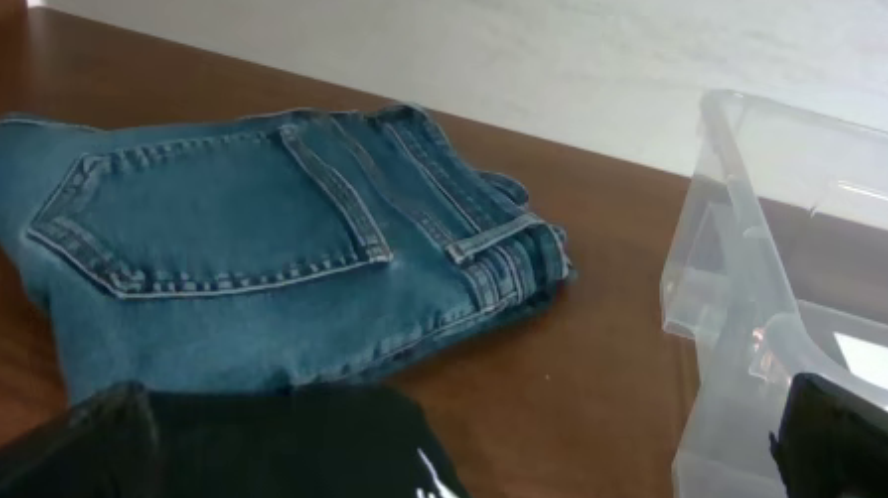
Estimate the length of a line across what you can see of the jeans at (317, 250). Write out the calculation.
Actual size ≈ 27.9 cm
Edge pixels: (12, 258), (562, 244)
Size in pixels = sqrt((562 - 12)^2 + (258 - 244)^2) = 550 px
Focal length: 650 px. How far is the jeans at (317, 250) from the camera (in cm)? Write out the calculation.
Depth = focal length * actual size / size in pixels = 650 * 27.9 / 550 = 33.0 cm
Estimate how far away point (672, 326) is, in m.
0.413
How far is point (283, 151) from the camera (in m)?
0.395
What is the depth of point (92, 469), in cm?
7.9
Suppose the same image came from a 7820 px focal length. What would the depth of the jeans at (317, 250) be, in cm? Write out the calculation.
Depth = focal length * actual size / size in pixels = 7820 * 27.9 / 550 = 396.7 cm
